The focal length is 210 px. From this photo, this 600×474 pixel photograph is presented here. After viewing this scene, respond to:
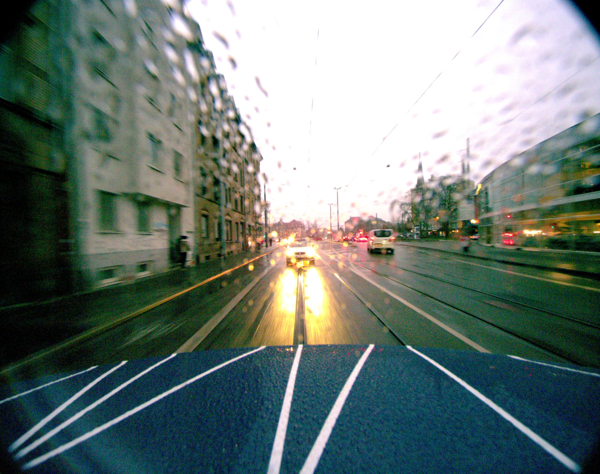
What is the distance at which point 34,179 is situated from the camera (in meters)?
5.44

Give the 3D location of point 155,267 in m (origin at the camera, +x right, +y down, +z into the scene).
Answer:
(-6.73, 1.31, 9.74)

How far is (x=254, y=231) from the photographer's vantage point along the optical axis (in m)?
31.2

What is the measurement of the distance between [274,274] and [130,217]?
20.7 feet

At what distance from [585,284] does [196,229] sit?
16659mm

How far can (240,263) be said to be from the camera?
46.4 feet

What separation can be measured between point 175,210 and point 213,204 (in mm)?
4663

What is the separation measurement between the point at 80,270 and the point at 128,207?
298 cm

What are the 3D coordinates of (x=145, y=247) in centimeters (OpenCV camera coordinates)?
(-681, 37, 925)

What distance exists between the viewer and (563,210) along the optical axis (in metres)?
13.7

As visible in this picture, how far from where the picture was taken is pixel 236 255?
2043 centimetres

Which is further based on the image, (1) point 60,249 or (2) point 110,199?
(2) point 110,199

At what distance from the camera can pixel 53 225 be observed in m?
5.86

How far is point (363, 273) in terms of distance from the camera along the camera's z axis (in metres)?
8.84

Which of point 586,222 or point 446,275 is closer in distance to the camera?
point 446,275

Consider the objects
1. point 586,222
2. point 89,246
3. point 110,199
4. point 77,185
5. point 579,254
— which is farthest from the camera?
point 586,222

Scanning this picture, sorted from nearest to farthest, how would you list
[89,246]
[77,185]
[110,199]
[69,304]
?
[69,304] → [77,185] → [89,246] → [110,199]

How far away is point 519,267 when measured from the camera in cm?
943

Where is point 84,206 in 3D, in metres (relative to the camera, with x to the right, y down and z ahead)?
(-6.89, -1.04, 6.71)

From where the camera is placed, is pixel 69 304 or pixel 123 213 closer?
pixel 69 304

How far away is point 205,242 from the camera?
1550 centimetres

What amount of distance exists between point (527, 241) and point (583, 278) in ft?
41.3

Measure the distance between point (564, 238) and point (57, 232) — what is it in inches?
955
